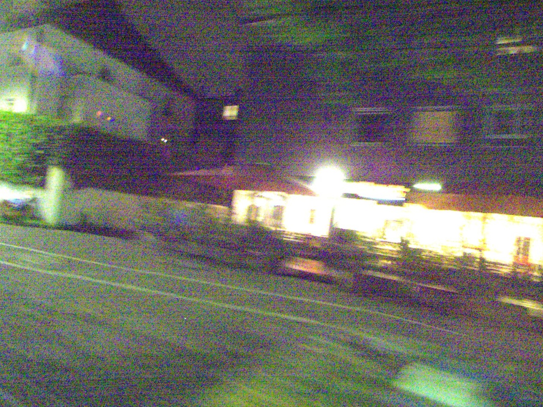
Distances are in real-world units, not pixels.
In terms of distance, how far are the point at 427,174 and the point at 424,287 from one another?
5.53 m

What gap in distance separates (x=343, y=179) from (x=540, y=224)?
949 centimetres

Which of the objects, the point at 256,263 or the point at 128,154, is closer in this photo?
the point at 256,263

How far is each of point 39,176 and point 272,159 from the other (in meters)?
8.68

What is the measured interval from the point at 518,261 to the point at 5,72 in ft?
69.7

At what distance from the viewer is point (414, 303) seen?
28.6 feet

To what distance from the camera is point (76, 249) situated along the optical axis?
935cm

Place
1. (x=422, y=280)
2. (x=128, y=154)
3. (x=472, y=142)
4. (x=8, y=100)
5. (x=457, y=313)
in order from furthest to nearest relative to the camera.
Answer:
(x=8, y=100) → (x=128, y=154) → (x=472, y=142) → (x=422, y=280) → (x=457, y=313)

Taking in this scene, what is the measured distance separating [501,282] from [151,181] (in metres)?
15.0

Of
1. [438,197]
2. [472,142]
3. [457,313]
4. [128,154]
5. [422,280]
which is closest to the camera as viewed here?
[457,313]

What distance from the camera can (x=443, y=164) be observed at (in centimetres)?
1335

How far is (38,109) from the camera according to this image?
53.8 ft

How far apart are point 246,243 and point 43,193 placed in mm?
7478

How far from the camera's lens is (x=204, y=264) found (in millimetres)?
10211

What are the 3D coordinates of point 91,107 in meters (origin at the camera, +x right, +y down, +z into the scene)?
(-7.96, -4.08, 17.20)

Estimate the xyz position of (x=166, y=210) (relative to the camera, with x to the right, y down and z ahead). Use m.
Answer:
(-3.44, 0.21, 12.75)

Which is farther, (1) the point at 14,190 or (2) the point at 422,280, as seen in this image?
(1) the point at 14,190

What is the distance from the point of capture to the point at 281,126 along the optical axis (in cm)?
1643

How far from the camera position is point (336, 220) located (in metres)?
14.8

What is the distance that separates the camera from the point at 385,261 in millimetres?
9869

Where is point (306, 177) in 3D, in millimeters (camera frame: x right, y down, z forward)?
(1382, -980, 15650)

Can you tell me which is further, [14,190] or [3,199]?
[14,190]

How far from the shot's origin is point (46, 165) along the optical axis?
1336 centimetres
